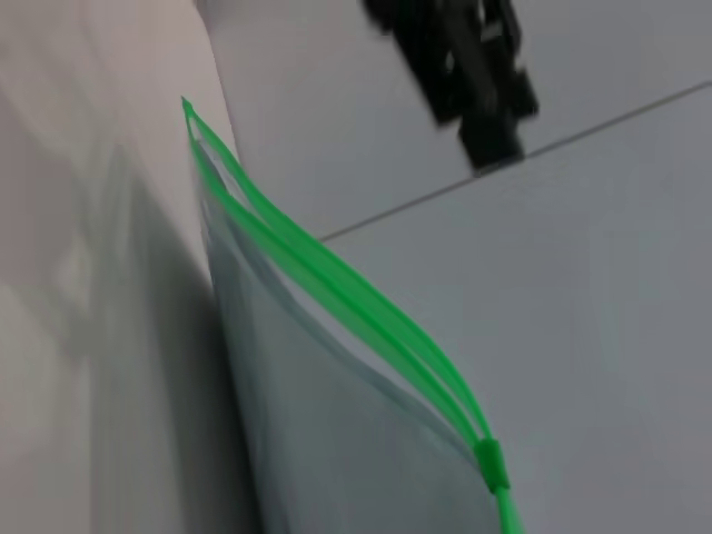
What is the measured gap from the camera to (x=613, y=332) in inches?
17.83

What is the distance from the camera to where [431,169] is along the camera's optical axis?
533mm

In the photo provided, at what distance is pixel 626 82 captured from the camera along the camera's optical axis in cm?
56.6

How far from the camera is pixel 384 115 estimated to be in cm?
56.8

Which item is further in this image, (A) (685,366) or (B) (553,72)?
(B) (553,72)

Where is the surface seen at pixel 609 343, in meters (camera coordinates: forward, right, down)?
(0.450, 0.163, 0.050)

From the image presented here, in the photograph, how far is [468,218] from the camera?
516 millimetres

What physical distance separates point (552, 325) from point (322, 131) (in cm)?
25.2

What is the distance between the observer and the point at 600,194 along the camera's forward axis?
51.3 centimetres

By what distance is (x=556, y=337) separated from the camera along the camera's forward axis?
18.00 inches

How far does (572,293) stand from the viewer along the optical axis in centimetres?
47.3

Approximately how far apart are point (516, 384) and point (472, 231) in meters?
0.124

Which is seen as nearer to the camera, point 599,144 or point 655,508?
point 655,508

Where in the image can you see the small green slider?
(490,463)

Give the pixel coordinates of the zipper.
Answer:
(335, 302)

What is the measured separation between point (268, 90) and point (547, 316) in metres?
0.322

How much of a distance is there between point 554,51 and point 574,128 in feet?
0.290

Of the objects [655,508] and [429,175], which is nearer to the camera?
[655,508]

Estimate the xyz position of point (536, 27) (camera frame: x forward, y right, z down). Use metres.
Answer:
(0.614, 0.157, -0.218)
